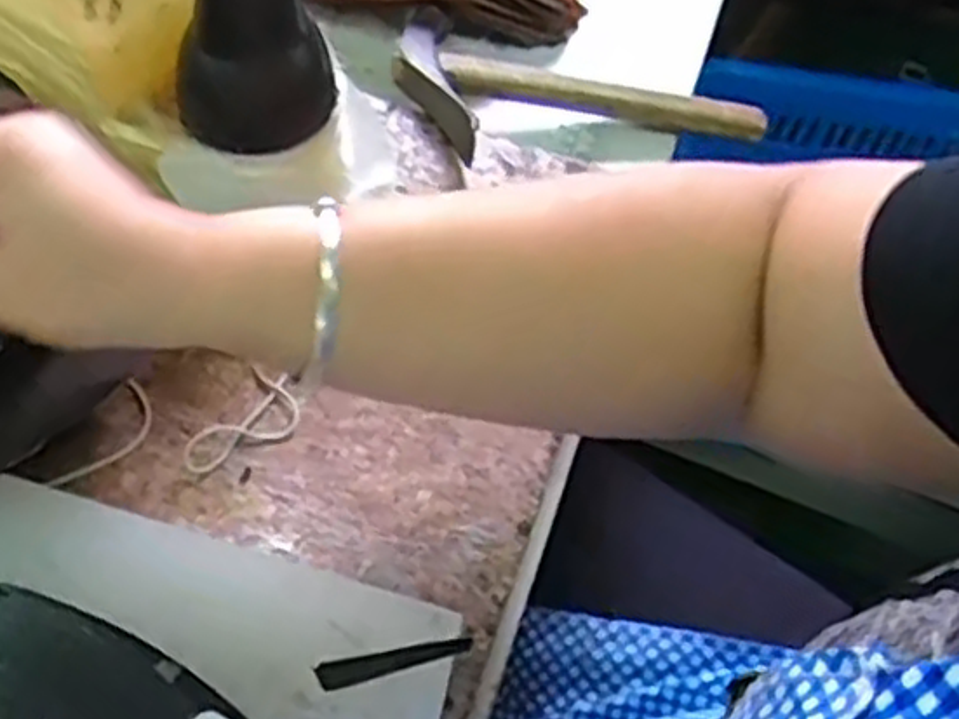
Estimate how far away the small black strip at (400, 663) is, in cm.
35.3
